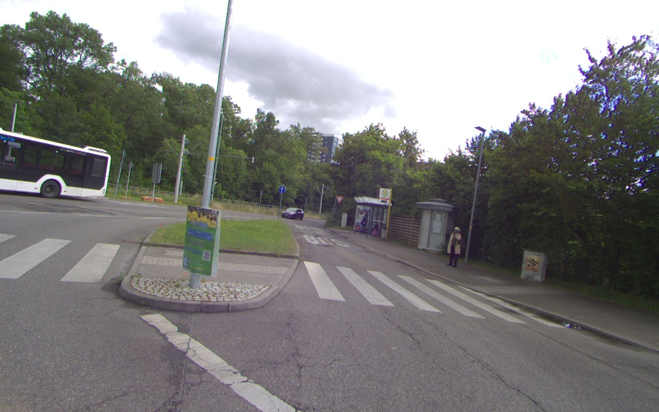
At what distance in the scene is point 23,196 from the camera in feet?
63.9

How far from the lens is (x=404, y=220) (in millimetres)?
24451

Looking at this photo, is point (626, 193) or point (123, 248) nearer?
point (123, 248)

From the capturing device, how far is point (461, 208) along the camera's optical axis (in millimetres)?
19290

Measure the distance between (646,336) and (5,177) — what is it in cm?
2467

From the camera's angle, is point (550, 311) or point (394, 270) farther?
point (394, 270)

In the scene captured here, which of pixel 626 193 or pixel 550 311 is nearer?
pixel 550 311

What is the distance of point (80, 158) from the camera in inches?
857

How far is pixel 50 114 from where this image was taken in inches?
2347

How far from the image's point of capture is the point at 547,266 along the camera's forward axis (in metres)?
14.0

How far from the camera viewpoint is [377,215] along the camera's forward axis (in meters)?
28.6

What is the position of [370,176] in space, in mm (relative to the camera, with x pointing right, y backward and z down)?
(3683, -32750, -2463)

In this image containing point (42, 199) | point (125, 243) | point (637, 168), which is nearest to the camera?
point (125, 243)

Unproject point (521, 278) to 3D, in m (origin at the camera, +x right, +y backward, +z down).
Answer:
(7.68, -14.49, 2.79)

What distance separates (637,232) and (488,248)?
24.9ft

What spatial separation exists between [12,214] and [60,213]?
2.30 m

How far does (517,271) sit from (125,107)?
6321 centimetres

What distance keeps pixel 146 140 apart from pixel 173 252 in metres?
74.8

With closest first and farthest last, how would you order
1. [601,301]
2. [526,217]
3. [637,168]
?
[601,301]
[637,168]
[526,217]

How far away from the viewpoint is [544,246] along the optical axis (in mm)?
15592

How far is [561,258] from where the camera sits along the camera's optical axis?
1542cm

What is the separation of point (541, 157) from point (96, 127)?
5617 centimetres

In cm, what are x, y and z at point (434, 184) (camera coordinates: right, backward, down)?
(596, -2082, -119)
